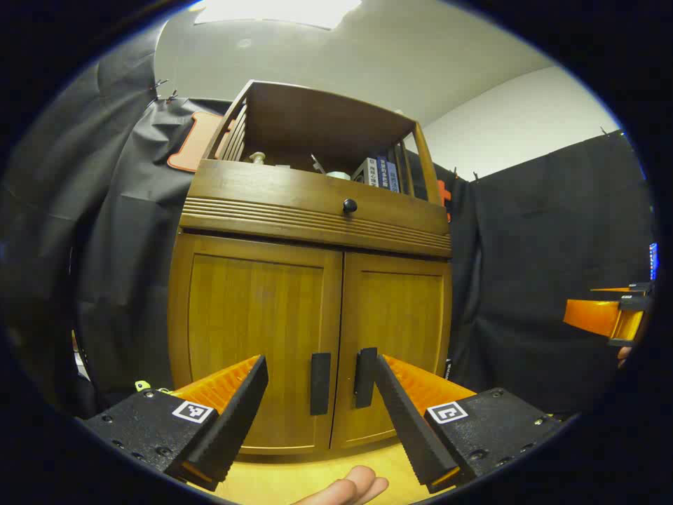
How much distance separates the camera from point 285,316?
302mm

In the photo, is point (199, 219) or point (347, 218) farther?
point (347, 218)

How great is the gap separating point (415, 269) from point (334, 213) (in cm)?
19.5

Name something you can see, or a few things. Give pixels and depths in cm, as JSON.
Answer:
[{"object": "black handle", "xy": [320, 384], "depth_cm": 27.9}, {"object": "round black knob", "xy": [350, 205], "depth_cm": 36.1}, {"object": "wooden shoe cabinet", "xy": [310, 281], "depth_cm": 32.8}]

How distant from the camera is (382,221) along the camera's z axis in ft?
1.318

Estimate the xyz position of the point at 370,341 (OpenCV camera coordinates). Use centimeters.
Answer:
(5.9, 16.9, 34.4)

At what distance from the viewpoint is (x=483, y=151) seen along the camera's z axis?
61.78 inches

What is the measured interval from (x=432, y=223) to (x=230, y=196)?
0.402m

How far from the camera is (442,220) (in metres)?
0.470

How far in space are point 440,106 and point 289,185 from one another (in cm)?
275.0

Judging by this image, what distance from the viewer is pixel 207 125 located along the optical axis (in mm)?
627

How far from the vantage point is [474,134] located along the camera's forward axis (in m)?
1.676

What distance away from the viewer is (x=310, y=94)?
1.726 feet

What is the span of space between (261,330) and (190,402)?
0.234 metres

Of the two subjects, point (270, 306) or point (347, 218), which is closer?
point (270, 306)

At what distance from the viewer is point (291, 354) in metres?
0.291

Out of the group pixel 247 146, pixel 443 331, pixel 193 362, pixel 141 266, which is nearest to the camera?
pixel 193 362

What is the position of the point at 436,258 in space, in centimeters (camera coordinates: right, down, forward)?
(21.5, 1.4, 44.9)
